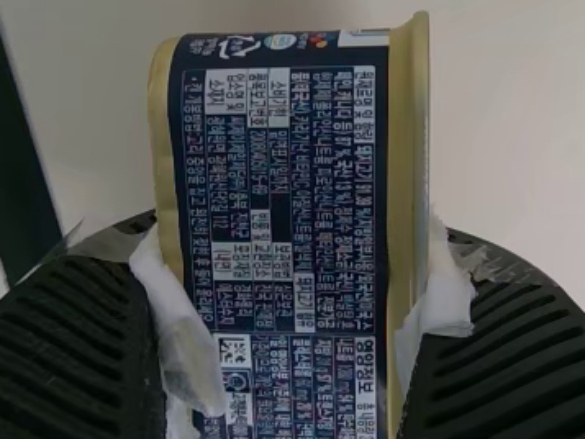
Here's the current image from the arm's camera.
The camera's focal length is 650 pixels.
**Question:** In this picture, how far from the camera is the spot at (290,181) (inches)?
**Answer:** 4.1

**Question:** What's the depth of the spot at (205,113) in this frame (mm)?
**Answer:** 105

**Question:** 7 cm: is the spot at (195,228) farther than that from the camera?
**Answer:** yep

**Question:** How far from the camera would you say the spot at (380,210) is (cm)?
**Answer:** 10.3

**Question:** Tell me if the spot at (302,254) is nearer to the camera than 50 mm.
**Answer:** nope

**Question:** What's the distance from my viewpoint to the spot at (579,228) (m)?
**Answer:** 0.212

